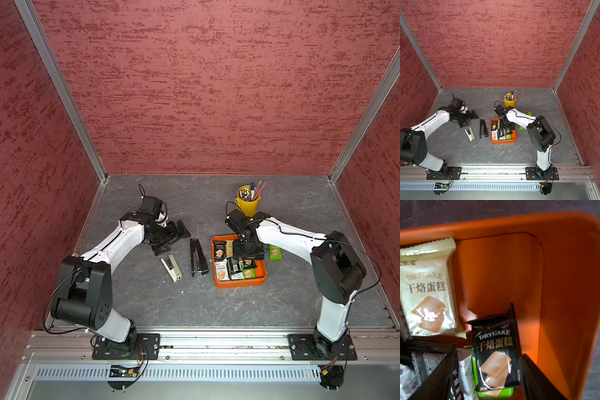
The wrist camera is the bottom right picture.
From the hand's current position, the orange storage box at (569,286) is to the right.
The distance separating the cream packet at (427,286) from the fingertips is 75 mm.
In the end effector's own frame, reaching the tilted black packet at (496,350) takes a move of 10 mm to the right, 6 mm up and 6 mm forward.
